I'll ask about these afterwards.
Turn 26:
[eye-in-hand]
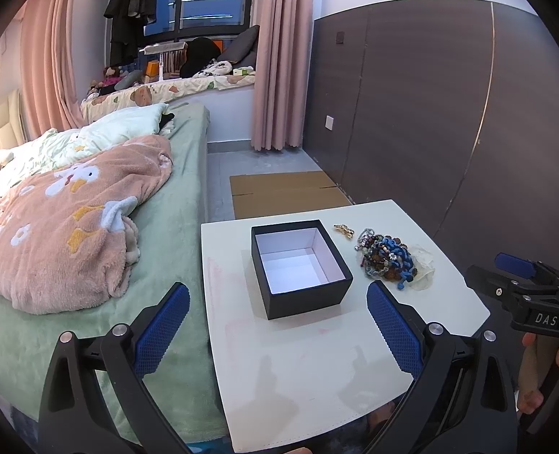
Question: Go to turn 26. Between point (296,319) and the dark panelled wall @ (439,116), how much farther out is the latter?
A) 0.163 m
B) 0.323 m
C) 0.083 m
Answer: B

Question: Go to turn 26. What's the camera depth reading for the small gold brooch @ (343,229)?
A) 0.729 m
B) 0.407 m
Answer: B

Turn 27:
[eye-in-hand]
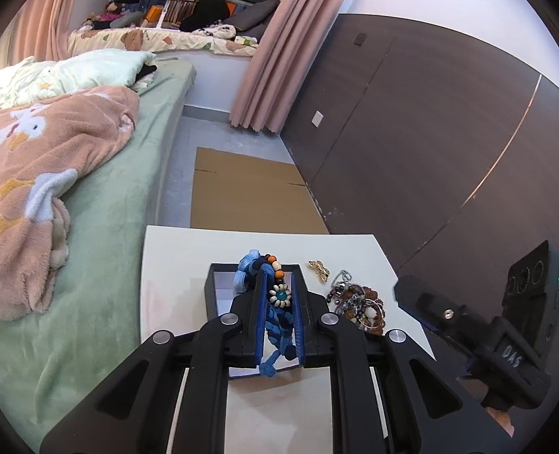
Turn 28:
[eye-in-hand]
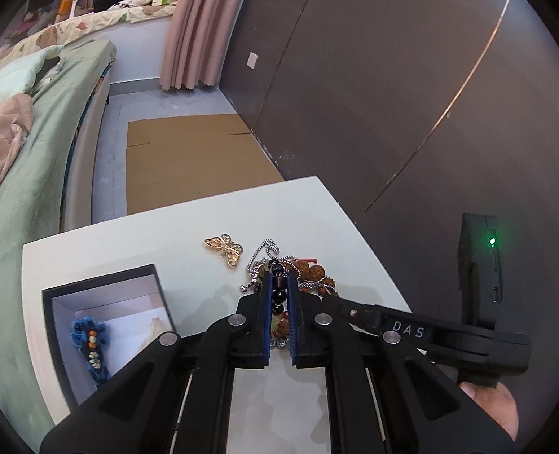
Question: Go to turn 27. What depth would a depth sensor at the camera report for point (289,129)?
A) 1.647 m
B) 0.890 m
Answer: A

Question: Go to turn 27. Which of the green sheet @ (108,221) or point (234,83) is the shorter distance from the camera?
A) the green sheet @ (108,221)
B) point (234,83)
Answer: A

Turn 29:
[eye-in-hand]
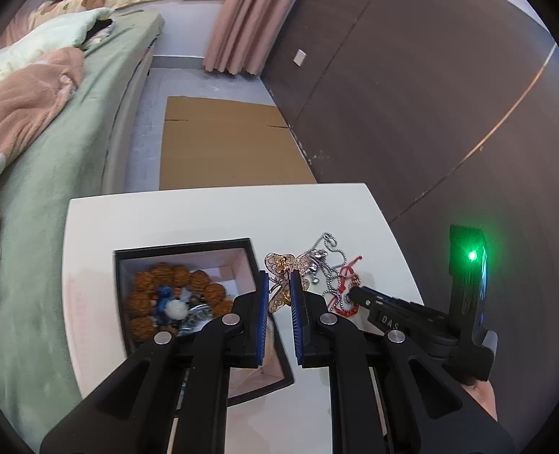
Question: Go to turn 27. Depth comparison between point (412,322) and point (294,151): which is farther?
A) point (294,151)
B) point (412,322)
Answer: A

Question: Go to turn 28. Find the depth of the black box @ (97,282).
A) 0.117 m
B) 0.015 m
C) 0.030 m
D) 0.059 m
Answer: A

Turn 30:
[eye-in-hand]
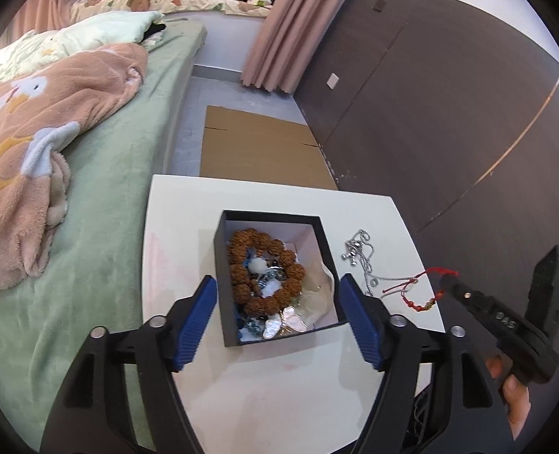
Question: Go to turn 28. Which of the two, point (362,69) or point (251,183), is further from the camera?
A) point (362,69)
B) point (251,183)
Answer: B

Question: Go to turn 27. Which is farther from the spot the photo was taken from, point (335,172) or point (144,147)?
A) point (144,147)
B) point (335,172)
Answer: B

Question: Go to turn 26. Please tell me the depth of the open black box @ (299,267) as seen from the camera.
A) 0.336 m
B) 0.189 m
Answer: A

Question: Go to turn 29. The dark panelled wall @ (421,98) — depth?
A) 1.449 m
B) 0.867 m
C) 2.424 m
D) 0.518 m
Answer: D

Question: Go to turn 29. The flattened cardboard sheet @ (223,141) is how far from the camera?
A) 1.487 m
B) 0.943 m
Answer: B

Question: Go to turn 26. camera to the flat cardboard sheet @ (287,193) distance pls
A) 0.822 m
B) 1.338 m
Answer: B

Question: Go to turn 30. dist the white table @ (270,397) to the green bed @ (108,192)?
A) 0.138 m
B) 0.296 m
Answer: B

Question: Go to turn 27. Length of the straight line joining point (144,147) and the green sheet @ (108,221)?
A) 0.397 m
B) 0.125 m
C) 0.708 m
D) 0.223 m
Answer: D

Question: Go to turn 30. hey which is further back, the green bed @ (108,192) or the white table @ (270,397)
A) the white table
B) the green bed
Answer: B

